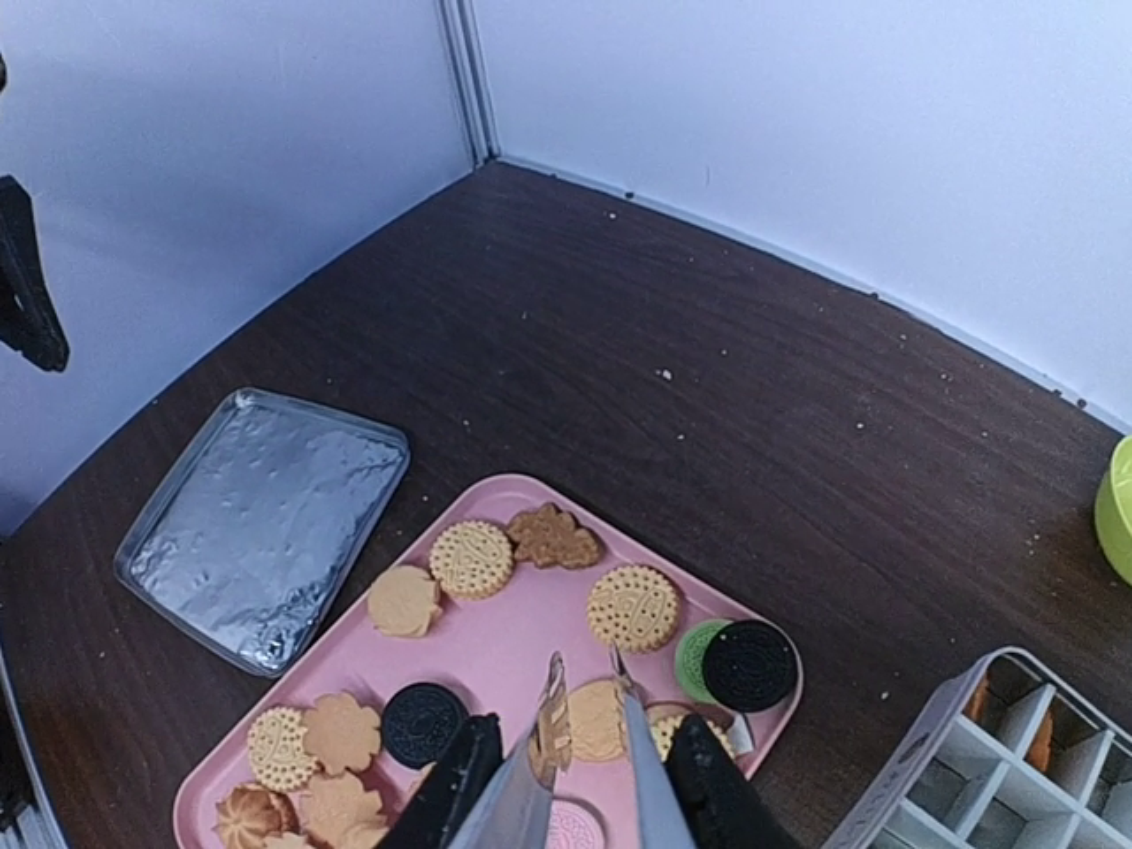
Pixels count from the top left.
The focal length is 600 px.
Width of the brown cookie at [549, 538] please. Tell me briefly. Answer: 4.9 centimeters
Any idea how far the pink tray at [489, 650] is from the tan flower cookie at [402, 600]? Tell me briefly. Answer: ~5.4 centimeters
